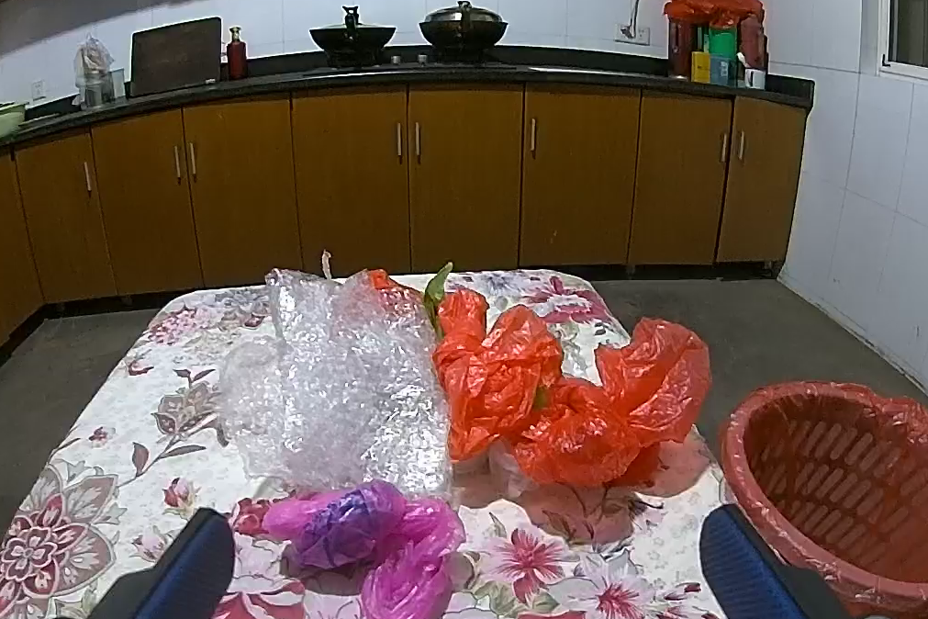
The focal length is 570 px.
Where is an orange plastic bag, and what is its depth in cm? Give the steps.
Location: (491, 374)
Edges: (440, 378), (561, 357)
Size in pixels = sqrt((561 - 440)^2 + (378 - 357)^2) = 123 px
Physical size: about 8.3 cm
Distance from the camera = focal length * physical size / size in pixels = 570 * 8.3 / 123 = 38.5 cm
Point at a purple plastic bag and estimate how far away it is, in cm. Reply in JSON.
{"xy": [333, 531], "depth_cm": 29.1}
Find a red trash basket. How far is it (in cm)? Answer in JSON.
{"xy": [848, 478], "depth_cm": 49.3}
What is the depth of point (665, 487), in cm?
37.6
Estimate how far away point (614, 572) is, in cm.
31.3
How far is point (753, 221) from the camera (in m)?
1.994
